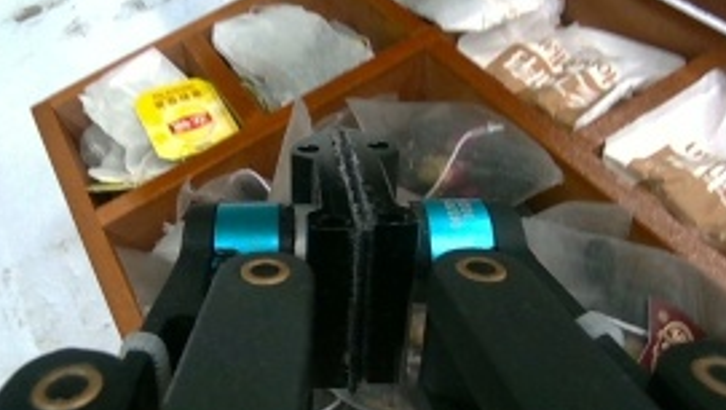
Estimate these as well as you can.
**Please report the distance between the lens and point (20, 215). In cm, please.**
about 23.5cm

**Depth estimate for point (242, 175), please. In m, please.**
about 0.180m

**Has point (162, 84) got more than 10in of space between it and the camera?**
no

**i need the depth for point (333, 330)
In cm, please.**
about 9.5cm

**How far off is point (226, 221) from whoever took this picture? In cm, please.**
about 9.7cm

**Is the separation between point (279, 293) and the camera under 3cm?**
no

